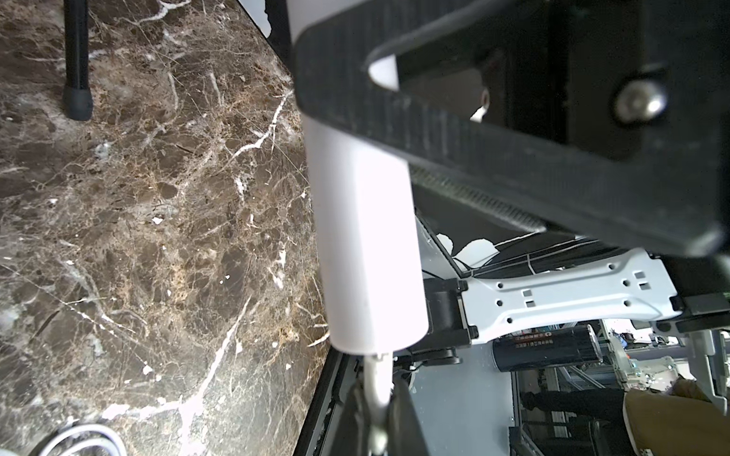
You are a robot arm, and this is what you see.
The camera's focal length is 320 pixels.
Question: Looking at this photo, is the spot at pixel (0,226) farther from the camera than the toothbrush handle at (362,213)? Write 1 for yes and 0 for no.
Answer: 1

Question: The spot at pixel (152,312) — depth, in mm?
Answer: The camera is 265 mm from the spot at pixel (152,312).

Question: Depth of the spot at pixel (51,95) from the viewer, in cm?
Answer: Looks like 25.6 cm.

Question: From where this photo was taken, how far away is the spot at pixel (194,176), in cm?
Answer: Its depth is about 32.8 cm.

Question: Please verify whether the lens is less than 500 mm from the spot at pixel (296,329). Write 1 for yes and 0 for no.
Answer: 1

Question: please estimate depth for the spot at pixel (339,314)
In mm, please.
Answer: Roughly 73 mm from the viewpoint.

